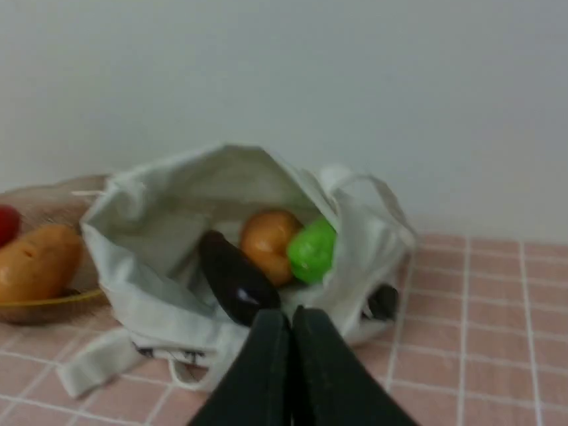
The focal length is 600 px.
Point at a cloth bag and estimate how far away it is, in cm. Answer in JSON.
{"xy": [193, 193], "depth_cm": 52.0}
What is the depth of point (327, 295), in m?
0.43
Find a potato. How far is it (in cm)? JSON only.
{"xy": [30, 269], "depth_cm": 47.4}
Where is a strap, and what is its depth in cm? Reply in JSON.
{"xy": [110, 355], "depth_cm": 42.0}
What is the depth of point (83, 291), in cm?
50.5
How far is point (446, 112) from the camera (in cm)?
56.0
